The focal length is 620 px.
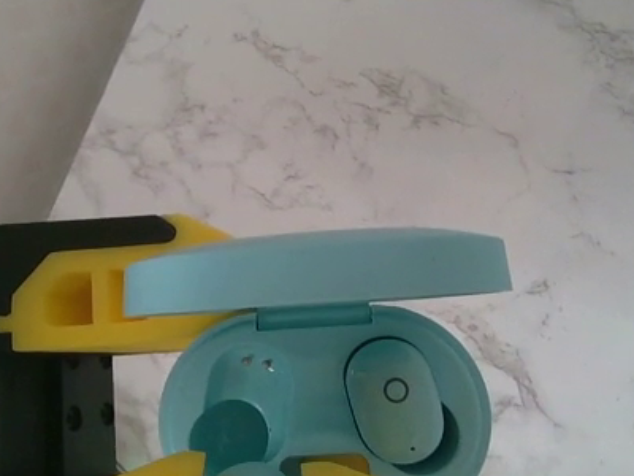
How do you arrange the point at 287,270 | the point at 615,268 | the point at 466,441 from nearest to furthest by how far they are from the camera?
1. the point at 287,270
2. the point at 466,441
3. the point at 615,268

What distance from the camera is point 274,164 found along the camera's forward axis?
1.618 ft

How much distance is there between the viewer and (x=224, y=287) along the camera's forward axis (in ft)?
0.260

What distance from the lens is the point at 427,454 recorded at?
10.6 centimetres

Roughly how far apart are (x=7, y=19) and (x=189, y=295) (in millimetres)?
611

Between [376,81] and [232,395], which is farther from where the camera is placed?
[376,81]

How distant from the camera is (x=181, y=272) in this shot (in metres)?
0.082

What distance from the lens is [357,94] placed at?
469mm

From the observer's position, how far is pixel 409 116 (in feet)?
1.454

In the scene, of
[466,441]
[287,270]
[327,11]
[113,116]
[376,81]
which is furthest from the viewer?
[113,116]

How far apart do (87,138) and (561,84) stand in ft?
1.455

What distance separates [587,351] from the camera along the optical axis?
0.359m

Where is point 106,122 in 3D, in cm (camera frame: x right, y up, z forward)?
(-21.2, 11.6, 60.8)

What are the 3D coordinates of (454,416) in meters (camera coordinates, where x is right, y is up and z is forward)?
(0.023, -0.031, 0.109)

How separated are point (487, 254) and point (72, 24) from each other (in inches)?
25.89

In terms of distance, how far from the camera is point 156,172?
0.558 meters

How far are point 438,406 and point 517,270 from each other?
0.296 metres

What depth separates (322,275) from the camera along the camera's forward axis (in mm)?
77

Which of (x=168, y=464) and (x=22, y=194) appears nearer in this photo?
(x=168, y=464)

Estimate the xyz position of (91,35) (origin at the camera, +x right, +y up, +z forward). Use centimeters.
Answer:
(-24.6, 22.1, 65.4)

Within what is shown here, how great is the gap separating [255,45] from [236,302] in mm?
485

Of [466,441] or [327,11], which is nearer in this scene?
[466,441]
